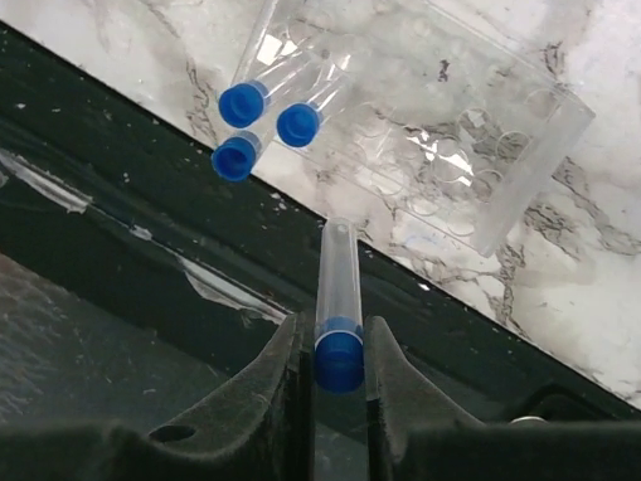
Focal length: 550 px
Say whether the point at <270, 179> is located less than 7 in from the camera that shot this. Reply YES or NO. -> NO
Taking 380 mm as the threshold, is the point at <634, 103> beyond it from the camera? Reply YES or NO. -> NO
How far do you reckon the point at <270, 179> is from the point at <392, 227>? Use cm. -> 6.6 cm
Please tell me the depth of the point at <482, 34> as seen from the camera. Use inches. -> 9.1 in
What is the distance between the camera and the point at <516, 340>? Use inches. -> 11.7 in
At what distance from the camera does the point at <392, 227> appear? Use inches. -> 11.0 in
